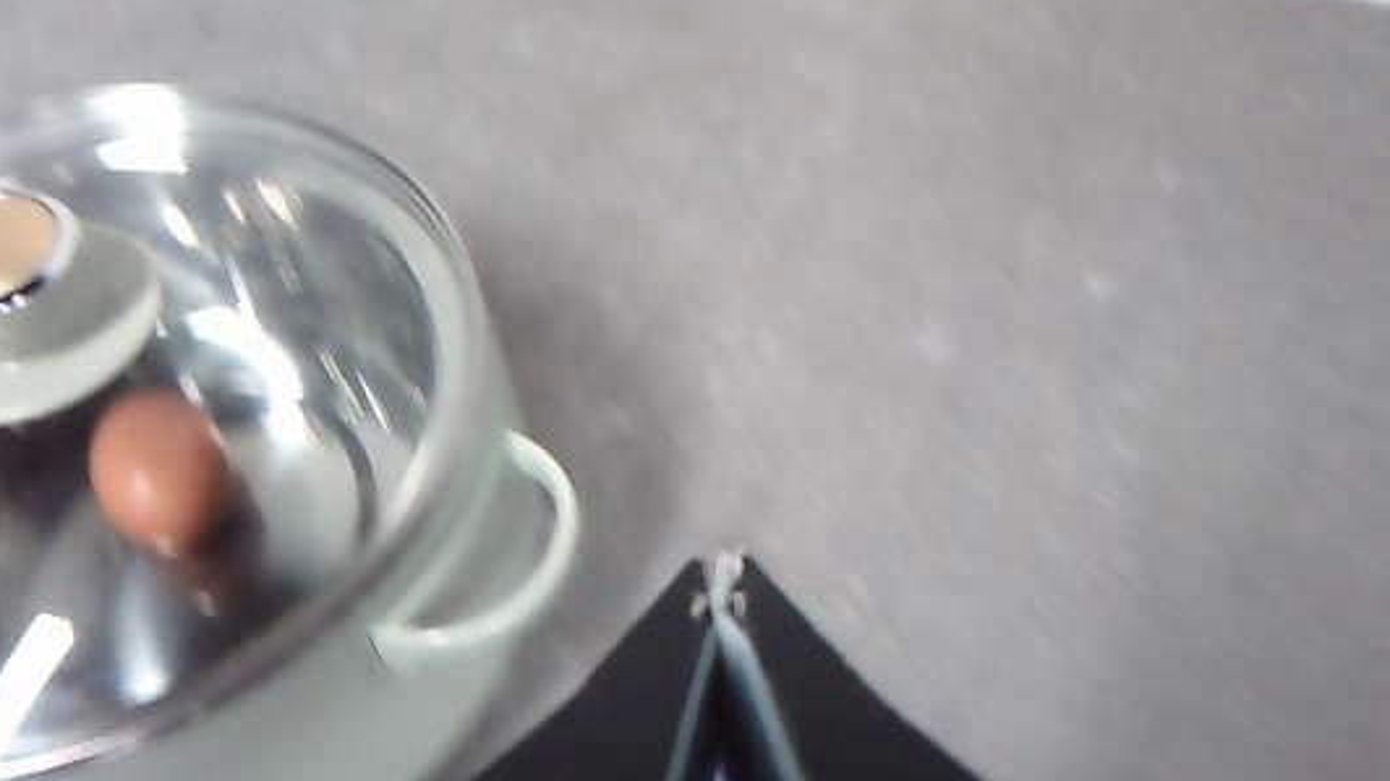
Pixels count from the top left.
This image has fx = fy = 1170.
Q: How wide does the hand have to open to take the egg? (Unit: cm) Tell me briefly.
A: 5.2 centimetres wide.
Q: How far is the lid located at [278, 286] from the egg located at [163, 481]? (Unit: cm) Tell me briefly.
A: About 8.5 centimetres.
Q: How far is the lid from where the picture was taken? (Unit: cm) Tell me briefly.
A: Estimated at 43.1 centimetres.
